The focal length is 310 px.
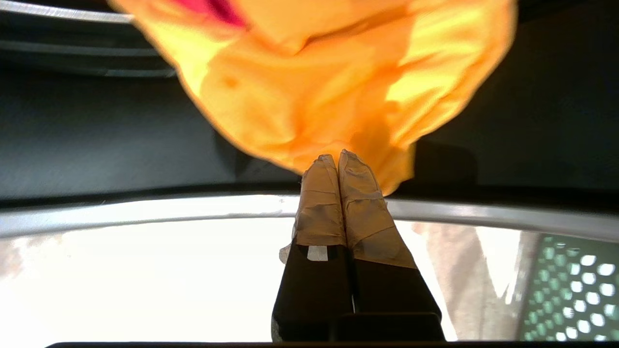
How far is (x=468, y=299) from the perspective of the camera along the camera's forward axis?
1.797 feet

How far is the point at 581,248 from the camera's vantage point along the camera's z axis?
16.47 inches

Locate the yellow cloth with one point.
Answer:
(309, 92)

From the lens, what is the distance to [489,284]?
54.1cm

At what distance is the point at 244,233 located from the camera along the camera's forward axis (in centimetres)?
57.0
